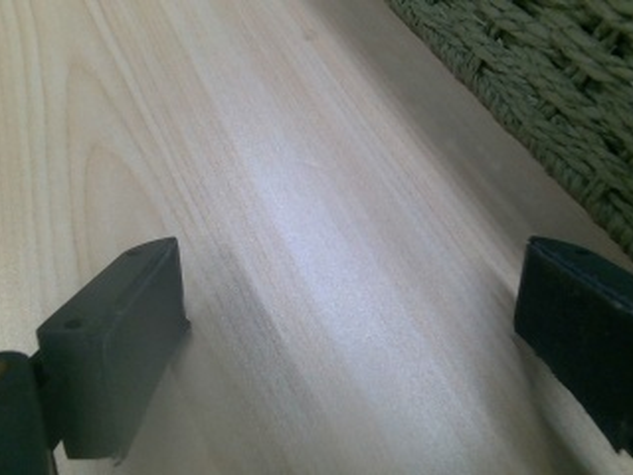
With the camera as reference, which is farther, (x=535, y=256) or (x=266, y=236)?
(x=266, y=236)

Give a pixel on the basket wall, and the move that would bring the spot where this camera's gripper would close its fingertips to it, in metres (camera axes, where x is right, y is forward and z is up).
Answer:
[628,129], offset (0.062, -0.016, 0.031)

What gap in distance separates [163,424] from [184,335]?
0.020m

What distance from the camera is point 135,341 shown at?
6.9cm

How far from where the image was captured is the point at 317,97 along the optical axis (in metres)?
0.139

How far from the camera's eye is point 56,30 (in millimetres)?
156

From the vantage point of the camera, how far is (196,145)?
12.9 centimetres

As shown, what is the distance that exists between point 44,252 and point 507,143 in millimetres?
134

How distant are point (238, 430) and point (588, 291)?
0.073m

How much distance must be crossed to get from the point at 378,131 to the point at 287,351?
7.1cm

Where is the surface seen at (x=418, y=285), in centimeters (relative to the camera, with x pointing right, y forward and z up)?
(2.5, 10.8, -1.2)

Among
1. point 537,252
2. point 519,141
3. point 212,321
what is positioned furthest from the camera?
point 519,141

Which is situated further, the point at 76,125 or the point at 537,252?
the point at 76,125

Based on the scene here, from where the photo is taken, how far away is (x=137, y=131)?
5.20 inches

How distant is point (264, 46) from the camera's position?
151mm

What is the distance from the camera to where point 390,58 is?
0.483ft

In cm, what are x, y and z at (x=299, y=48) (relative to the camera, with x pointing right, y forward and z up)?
(-0.6, 15.0, 6.6)

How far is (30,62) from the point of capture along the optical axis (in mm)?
147
